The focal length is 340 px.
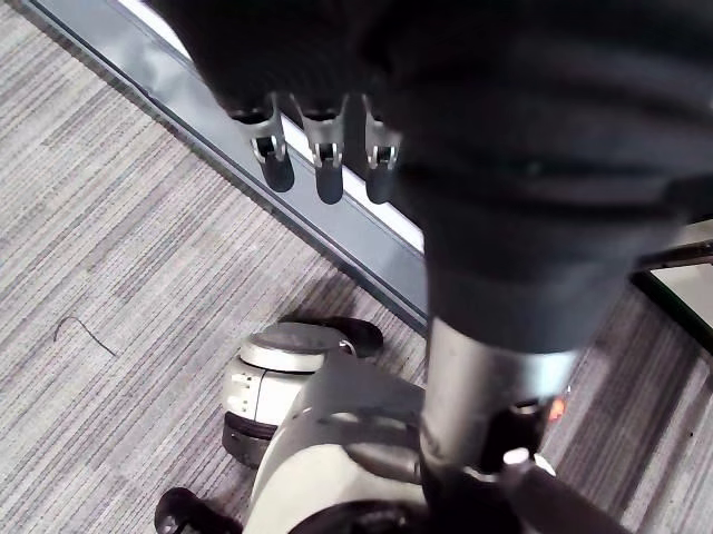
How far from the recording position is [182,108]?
0.45 metres

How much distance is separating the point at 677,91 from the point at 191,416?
619mm

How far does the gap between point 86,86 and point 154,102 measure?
0.22m

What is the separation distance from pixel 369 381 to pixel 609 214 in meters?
0.20

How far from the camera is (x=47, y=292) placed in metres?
0.51

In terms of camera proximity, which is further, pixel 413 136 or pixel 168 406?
pixel 168 406

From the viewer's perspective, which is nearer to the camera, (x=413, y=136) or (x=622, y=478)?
(x=413, y=136)

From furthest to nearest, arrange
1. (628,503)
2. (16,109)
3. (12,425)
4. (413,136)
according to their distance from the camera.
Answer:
(628,503)
(16,109)
(12,425)
(413,136)

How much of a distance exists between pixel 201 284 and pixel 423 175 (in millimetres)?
558

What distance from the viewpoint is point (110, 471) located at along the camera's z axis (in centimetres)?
49.5

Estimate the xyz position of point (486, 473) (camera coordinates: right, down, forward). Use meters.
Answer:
(0.035, 0.057, 0.098)

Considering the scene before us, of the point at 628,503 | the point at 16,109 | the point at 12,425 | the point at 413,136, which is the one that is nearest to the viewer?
the point at 413,136

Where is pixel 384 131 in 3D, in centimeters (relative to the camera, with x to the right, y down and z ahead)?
(0.8, -6.5, 14.9)

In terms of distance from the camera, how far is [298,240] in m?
0.58

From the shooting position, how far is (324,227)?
18.12 inches

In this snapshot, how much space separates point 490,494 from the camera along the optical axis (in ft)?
0.32

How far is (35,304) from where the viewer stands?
0.50 m

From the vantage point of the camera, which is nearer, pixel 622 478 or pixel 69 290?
pixel 69 290

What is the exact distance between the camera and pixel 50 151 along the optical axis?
1.744 feet

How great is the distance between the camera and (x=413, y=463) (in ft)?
0.44

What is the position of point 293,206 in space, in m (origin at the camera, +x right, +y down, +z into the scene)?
(-0.099, -0.098, 0.458)

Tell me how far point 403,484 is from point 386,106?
0.13m
